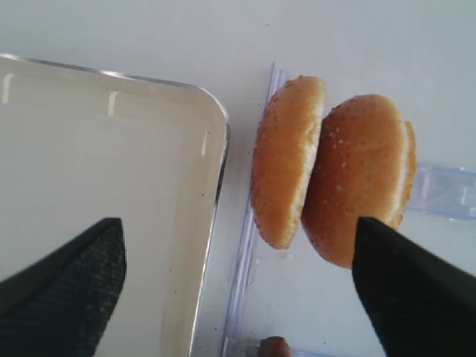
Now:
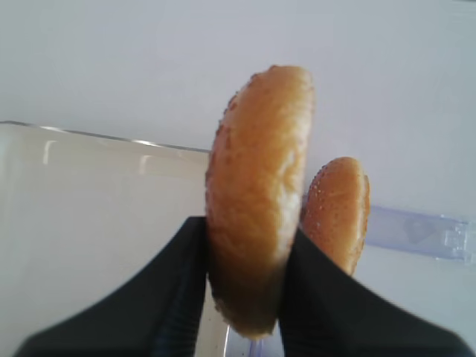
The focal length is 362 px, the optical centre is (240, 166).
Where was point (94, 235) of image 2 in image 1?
[35, 194]
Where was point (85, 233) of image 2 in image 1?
[23, 191]
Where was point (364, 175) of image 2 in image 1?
[406, 122]
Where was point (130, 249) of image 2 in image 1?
[84, 212]
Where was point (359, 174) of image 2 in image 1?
[400, 119]
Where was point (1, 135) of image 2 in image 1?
out of view
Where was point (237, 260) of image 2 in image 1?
moved
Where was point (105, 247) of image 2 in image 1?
[50, 209]
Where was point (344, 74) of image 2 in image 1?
out of view
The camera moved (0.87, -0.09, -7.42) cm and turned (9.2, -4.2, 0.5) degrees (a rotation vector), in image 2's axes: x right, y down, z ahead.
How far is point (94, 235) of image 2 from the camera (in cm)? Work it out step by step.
Match in image 1: (35, 194)
Lens distortion: small
With the camera's turn undone = (35, 194) rotated by (-9.2, 4.2, -0.5) degrees = (65, 253)
Disparity in x = 65 − 94 = -29 px
Pixels from centre = 65 − 240 = -175 px
Depth = (focal length × move right − pixels from centre × move ahead) ÷ disparity = (362 × 0.87 − (-175) × (-7.42)) ÷ (-29) = (314.94 − 1298.5) ÷ (-29) = -983.56 ÷ (-29) = 33.9 cm
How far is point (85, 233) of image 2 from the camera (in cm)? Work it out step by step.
Match in image 1: (23, 191)
Lens distortion: small
With the camera's turn undone = (23, 191) rotated by (-9.2, 4.2, -0.5) degrees = (53, 250)
Disparity in x = 53 − 85 = -32 px
Pixels from centre = 53 − 240 = -187 px
Depth = (focal length × move right − pixels from centre × move ahead) ÷ disparity = (362 × 0.87 − (-187) × (-7.42)) ÷ (-32) = (314.94 − 1387.54) ÷ (-32) = -1072.6 ÷ (-32) = 33.5 cm
